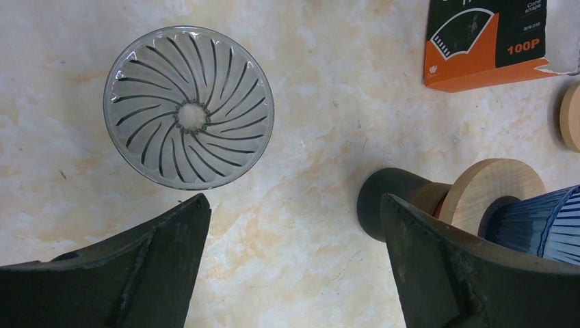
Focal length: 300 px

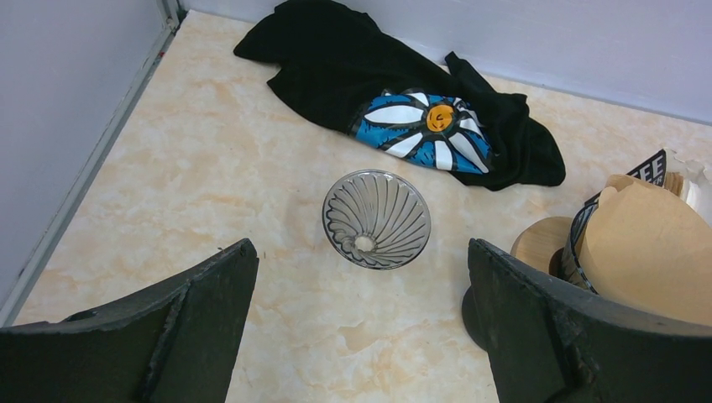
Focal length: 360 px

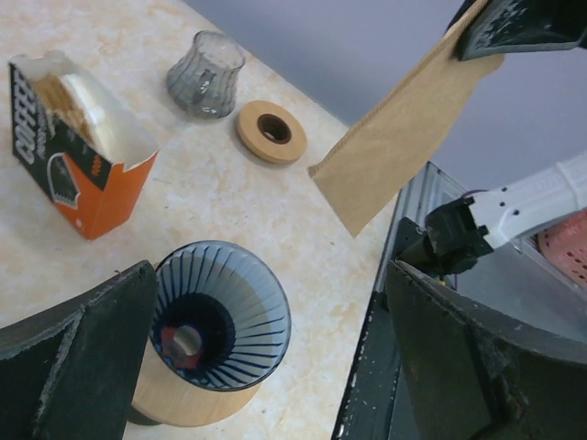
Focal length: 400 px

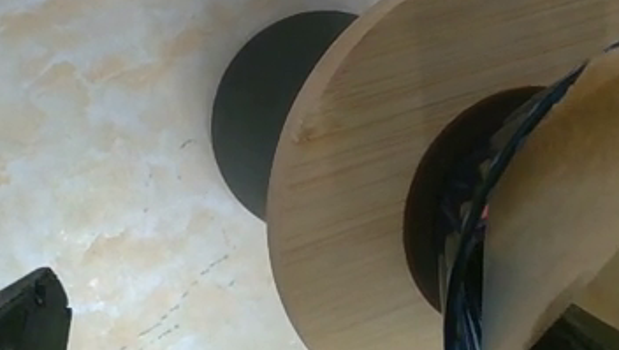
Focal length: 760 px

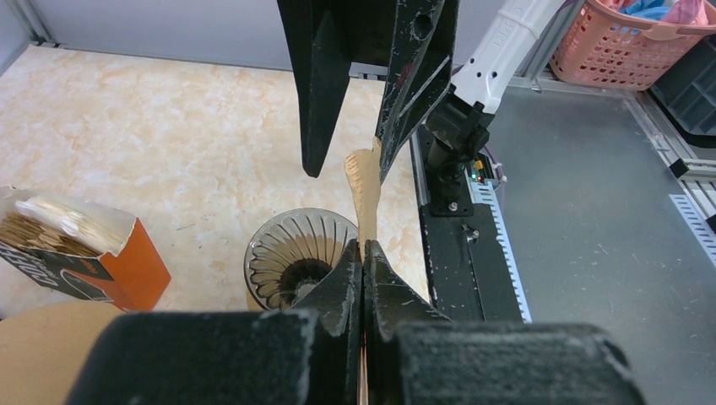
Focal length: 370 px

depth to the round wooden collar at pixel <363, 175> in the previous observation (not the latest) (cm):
17
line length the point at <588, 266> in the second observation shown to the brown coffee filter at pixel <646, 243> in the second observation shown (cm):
4
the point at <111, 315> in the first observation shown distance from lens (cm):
7
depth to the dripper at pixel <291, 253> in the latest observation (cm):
36
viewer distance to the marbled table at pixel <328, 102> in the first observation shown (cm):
33
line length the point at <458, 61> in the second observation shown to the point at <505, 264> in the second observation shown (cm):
59
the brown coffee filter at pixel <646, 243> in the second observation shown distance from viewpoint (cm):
22
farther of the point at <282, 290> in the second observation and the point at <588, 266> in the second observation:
point at <282, 290> in the second observation
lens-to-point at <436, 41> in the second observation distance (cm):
63
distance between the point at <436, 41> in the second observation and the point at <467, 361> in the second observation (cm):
51
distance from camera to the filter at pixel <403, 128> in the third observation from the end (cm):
18
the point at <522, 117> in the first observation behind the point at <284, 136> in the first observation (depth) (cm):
14
